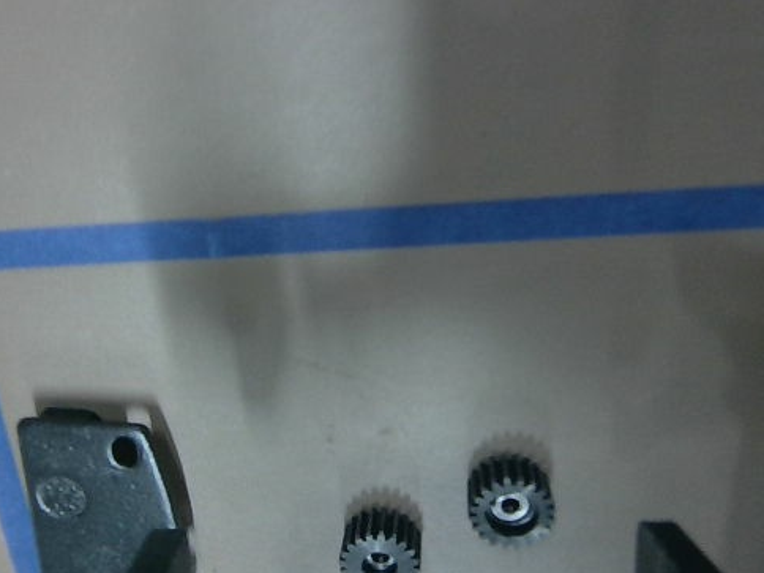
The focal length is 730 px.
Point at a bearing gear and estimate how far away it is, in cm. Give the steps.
Pixel: (510, 504)
Edges: (511, 455), (511, 545)
Span in pixels = 545 - 455 = 90 px
Physical span: about 2.4 cm
Distance from the camera = focal length * physical span / span in pixels = 730 * 2.4 / 90 = 19.5 cm
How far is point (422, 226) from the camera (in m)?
0.186
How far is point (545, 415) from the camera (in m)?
0.198
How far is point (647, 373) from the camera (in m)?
0.191
